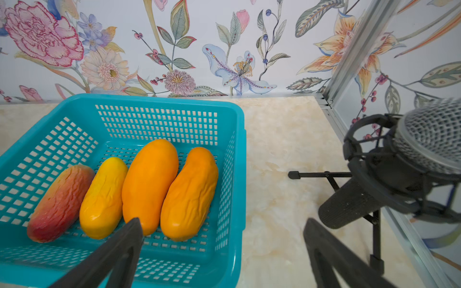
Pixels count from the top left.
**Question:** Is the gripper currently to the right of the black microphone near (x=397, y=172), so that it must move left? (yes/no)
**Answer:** no

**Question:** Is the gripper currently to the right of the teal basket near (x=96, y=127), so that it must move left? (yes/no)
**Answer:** yes

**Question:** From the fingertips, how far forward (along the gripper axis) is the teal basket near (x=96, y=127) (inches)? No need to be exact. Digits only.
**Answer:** 10

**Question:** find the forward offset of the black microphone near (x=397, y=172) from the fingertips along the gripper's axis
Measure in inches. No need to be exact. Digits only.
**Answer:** 2

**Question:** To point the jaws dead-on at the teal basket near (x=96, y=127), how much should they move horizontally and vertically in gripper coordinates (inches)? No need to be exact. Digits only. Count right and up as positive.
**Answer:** (-11, -2)

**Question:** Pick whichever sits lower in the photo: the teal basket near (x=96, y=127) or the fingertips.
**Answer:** the fingertips

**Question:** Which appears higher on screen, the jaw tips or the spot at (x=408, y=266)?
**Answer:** the jaw tips

